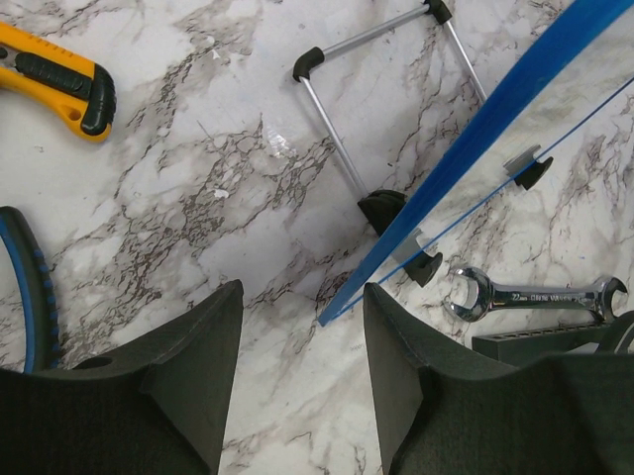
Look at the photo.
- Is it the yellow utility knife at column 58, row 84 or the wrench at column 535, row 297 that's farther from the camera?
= wrench
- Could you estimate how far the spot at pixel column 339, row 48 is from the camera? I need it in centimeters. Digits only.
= 27.0
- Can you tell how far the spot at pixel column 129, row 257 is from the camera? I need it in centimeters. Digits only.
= 20.9
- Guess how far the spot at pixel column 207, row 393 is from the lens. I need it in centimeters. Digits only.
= 10.0
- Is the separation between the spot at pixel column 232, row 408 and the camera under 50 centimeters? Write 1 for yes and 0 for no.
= 1
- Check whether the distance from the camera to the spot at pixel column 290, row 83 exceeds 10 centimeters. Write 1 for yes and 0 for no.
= 1
